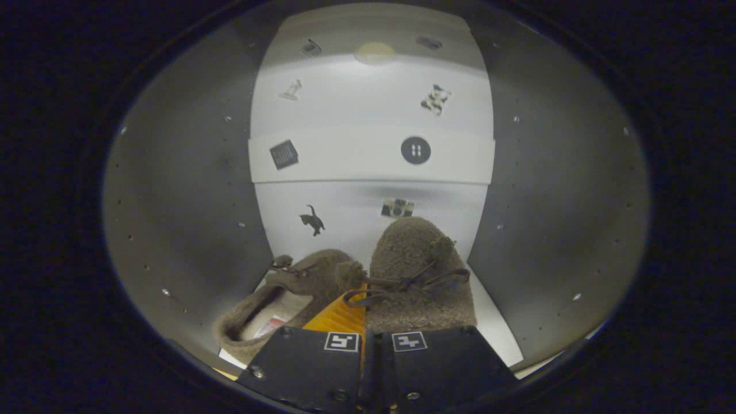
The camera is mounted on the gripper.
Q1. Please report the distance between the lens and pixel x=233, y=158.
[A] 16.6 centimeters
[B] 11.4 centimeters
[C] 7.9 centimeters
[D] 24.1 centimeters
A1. [A] 16.6 centimeters

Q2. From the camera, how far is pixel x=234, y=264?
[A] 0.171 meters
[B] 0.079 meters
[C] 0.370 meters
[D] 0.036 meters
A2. [A] 0.171 meters

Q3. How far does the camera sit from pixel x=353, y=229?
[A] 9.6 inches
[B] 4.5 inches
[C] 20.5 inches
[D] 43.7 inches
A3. [A] 9.6 inches

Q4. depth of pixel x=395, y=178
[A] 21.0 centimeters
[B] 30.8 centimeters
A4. [A] 21.0 centimeters

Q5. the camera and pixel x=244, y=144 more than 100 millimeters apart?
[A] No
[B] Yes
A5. [B] Yes

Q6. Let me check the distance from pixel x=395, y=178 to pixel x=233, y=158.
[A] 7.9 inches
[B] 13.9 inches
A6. [A] 7.9 inches

